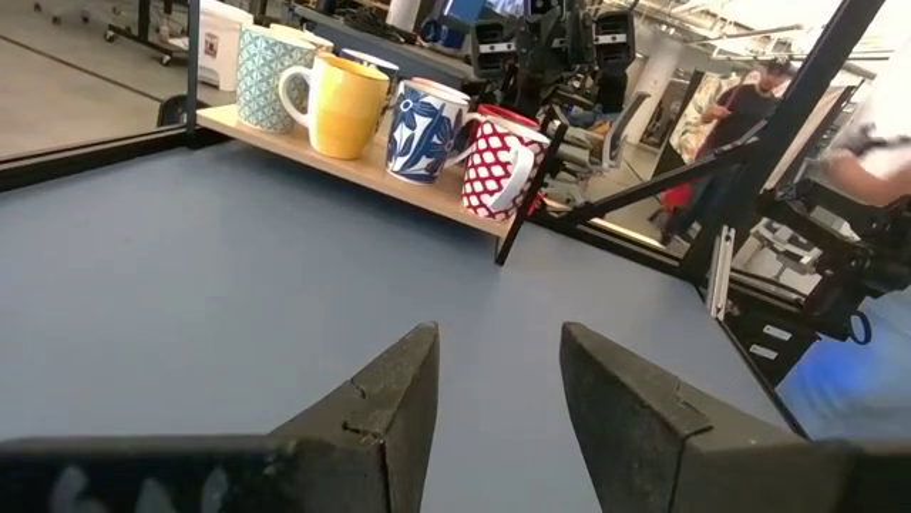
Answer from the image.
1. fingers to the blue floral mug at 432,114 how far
Around 45.0 centimeters.
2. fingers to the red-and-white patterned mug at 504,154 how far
Around 41.5 centimeters.
